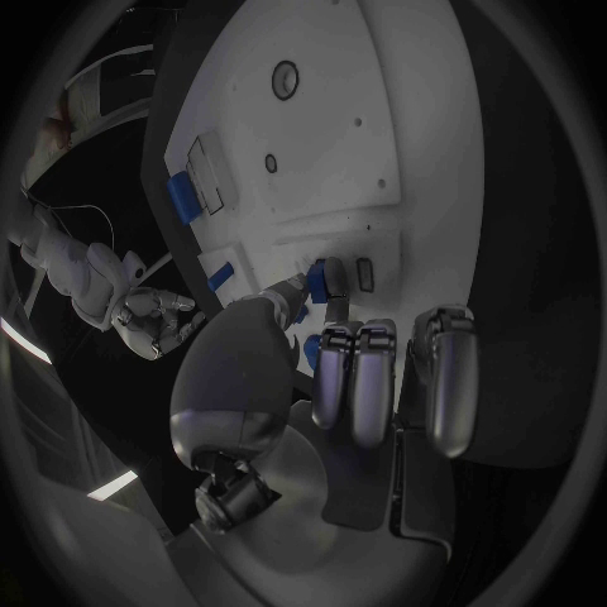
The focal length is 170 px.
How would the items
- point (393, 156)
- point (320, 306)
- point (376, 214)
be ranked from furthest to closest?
point (320, 306) > point (376, 214) > point (393, 156)

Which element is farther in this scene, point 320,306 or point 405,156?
point 320,306

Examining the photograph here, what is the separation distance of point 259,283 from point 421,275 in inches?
7.20

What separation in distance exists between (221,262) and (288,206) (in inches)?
5.93

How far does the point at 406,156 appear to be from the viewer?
0.070 metres

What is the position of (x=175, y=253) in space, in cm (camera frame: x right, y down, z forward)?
(-41.8, -13.2, 45.0)

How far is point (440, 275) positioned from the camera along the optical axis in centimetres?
9.1

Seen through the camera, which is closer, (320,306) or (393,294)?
(393,294)

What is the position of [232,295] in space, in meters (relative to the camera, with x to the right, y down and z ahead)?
(-0.119, -0.012, 0.263)

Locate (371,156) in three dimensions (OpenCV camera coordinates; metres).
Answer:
(0.035, -0.064, 0.075)

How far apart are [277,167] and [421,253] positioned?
110 millimetres

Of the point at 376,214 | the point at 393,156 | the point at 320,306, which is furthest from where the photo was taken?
the point at 320,306

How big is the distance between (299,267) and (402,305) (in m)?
0.091

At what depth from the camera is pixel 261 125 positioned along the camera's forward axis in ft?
0.317

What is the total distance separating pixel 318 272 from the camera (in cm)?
12.3

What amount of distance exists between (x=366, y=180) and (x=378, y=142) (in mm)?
19

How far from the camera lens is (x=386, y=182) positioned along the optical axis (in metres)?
0.078

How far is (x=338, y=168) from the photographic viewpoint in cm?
8.9

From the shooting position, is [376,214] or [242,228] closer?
[376,214]

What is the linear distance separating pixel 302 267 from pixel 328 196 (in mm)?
58

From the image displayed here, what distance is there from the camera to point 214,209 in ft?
0.525

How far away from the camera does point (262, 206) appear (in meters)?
0.148

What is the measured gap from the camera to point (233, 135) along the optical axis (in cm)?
12.0
